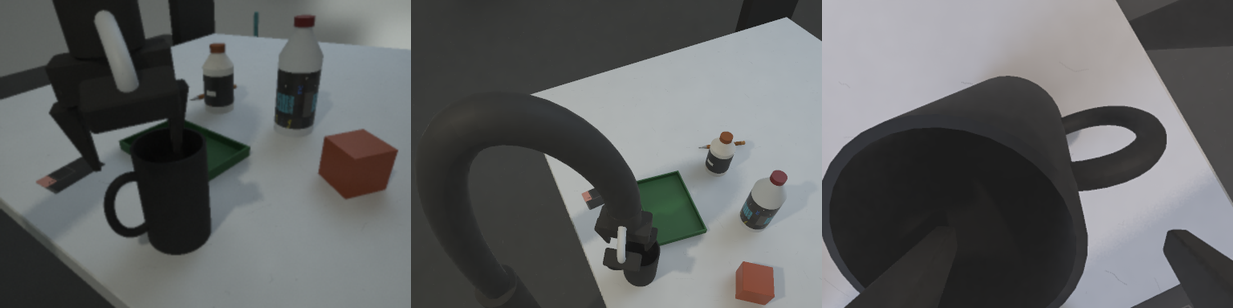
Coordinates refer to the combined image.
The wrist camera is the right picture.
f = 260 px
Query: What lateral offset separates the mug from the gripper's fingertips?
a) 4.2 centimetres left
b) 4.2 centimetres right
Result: a
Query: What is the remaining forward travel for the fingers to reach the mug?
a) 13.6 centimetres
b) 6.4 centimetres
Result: b
